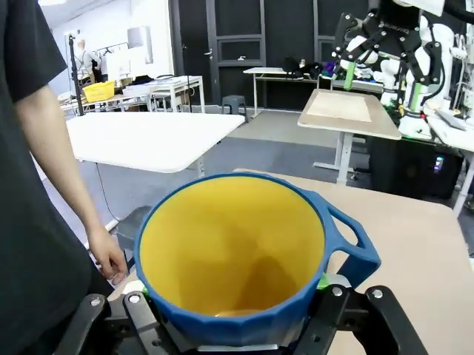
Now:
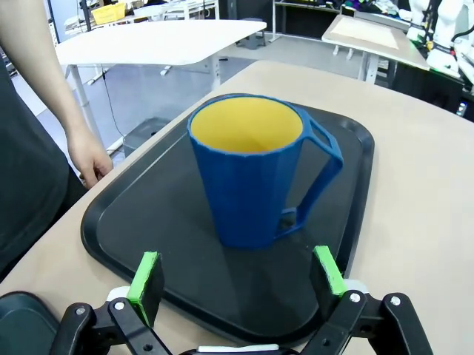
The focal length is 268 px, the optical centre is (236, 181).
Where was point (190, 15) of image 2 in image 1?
[176, 95]
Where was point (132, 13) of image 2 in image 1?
[121, 92]
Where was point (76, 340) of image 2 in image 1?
on the gripper
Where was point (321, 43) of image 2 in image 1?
[301, 114]
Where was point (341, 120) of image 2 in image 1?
hidden
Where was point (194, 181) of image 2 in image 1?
hidden
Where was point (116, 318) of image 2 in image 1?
on the gripper
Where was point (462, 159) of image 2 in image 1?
[416, 246]
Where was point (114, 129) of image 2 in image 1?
[106, 210]
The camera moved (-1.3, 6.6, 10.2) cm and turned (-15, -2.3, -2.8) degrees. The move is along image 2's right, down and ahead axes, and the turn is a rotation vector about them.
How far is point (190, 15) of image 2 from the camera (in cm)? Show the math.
In image 1: (176, 95)
Lens distortion: too large to triangulate
Estimated depth ≈ 299.8 cm
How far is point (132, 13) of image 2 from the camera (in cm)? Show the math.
In image 1: (121, 92)
Lens distortion: too large to triangulate
Estimated depth ≈ 261.0 cm
